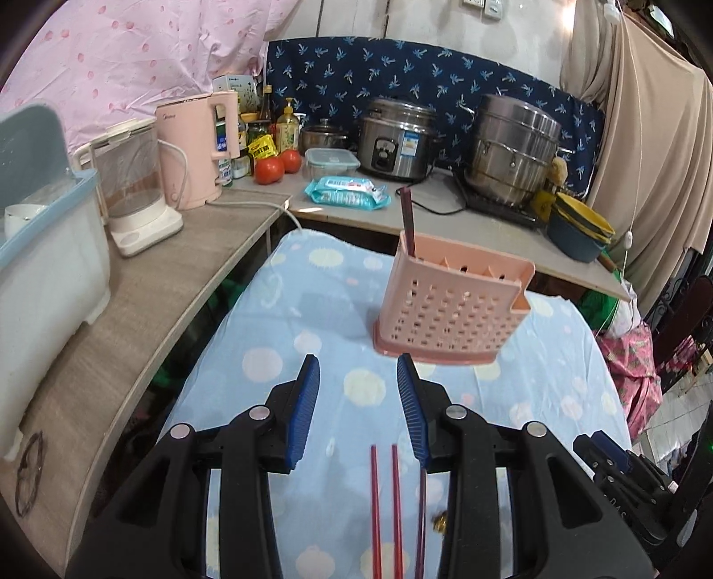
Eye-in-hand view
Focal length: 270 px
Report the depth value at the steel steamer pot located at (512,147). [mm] 590 mm
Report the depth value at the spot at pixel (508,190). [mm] 670 mm
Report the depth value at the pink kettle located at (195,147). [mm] 425 mm
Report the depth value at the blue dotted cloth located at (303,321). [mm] 359 mm
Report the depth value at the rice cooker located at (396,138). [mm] 710 mm
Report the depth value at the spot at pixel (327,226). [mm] 605 mm
